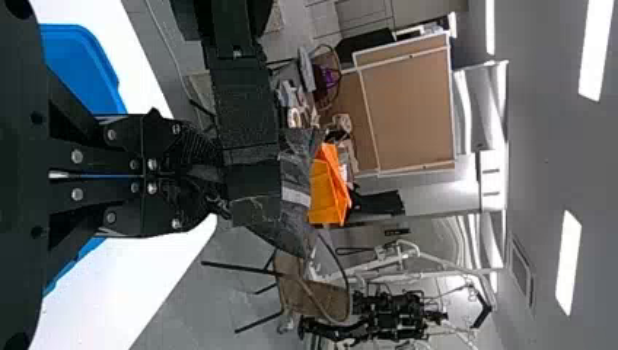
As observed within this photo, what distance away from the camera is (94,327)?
410mm

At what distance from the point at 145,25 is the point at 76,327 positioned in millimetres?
1775

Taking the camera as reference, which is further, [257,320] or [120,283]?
[257,320]

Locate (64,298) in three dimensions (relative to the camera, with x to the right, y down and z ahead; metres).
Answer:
(-0.304, 0.153, 0.384)

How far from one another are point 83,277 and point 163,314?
126.6cm

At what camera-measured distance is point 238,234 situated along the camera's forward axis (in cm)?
224.8

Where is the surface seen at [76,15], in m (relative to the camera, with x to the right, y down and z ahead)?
(-0.329, -0.220, 0.436)

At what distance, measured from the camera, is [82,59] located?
39.5 centimetres

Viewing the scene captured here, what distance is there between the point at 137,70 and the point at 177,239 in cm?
30.3

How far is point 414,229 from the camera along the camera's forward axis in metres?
4.575

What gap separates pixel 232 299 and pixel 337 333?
1296 mm

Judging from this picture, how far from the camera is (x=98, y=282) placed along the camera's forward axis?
426 millimetres

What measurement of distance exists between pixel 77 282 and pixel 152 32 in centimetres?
175.2

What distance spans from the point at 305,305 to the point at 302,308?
27mm

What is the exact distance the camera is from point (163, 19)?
1.860 meters

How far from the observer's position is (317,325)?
9.646 ft

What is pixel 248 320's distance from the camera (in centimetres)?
217.0

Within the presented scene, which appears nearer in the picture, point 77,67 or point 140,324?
point 77,67

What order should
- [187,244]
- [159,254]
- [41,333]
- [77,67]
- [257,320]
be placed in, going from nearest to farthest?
[41,333] < [77,67] < [159,254] < [187,244] < [257,320]

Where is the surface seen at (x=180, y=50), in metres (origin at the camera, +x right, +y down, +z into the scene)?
(-0.826, -0.765, 1.949)

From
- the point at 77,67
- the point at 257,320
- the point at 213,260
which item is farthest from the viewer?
the point at 257,320

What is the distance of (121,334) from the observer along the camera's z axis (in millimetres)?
444

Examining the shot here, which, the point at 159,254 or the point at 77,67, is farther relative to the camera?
the point at 159,254
